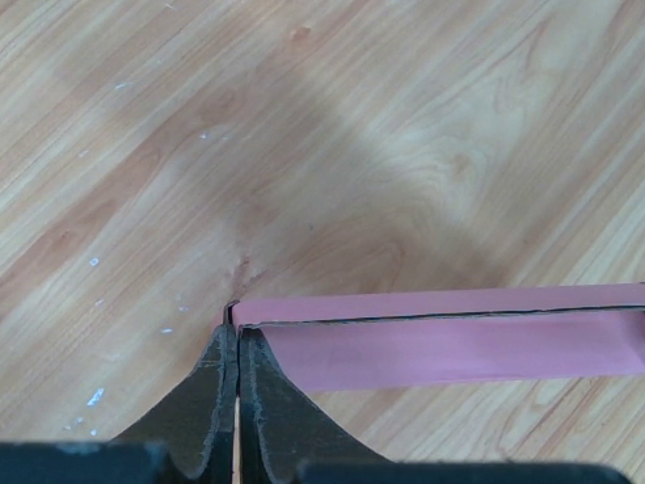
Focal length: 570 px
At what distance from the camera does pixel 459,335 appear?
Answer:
15.8 cm
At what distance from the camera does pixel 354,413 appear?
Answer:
23.4 cm
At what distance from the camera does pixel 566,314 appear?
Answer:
16.6 cm
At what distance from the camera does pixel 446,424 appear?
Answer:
24.3 cm
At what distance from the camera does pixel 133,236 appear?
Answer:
22.3 cm
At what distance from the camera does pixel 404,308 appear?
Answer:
15.5 cm
